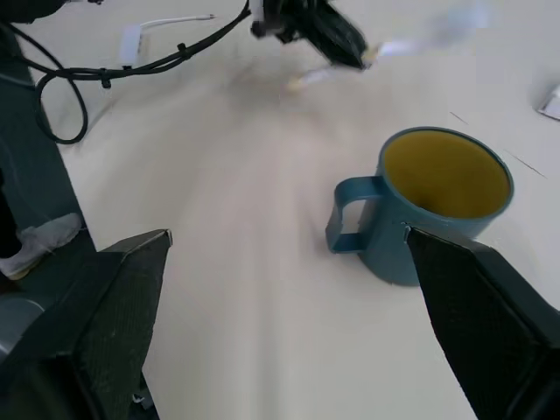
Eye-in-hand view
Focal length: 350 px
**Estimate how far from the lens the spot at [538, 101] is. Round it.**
Approximately 40 cm

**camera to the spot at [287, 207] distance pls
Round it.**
Approximately 30 cm

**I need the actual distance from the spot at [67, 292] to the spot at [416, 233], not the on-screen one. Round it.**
Approximately 9 cm

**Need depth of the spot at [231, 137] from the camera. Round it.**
Approximately 36 cm

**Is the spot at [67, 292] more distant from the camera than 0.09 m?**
Nope

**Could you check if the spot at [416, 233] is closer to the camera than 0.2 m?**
Yep

